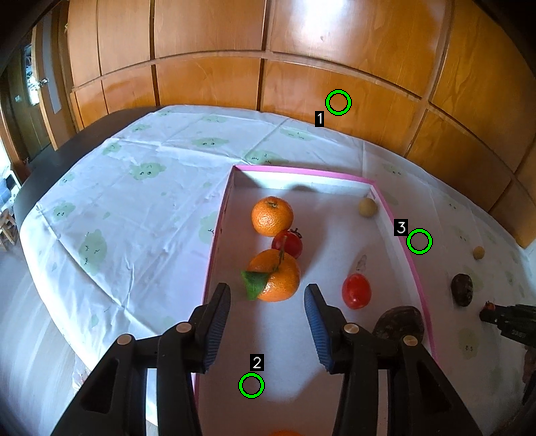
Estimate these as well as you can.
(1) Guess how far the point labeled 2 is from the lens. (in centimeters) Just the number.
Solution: 11.9
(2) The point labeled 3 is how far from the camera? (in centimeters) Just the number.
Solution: 22.6
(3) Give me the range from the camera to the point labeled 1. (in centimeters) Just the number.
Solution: 37.4
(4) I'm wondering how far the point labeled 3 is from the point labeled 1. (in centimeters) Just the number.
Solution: 34.5
